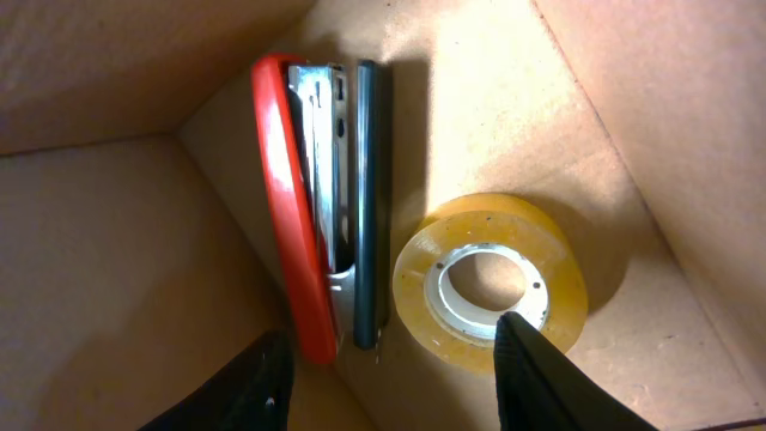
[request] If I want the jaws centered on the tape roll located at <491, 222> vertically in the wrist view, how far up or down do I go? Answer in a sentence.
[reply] On the wrist cam picture, the tape roll located at <491, 222> is away from where the fingers aim, vertically, by 23 mm up.
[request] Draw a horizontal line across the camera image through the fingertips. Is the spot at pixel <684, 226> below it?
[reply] No.
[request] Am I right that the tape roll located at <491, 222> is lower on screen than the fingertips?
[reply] No.
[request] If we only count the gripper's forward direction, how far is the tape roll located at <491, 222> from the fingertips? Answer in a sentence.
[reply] Along the gripper's pointing direction, the tape roll located at <491, 222> lies ahead of the fingertips by 28 mm.
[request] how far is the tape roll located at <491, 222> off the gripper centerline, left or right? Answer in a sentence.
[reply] Compared with the fingertips, the tape roll located at <491, 222> sits off to the side by 32 mm right.
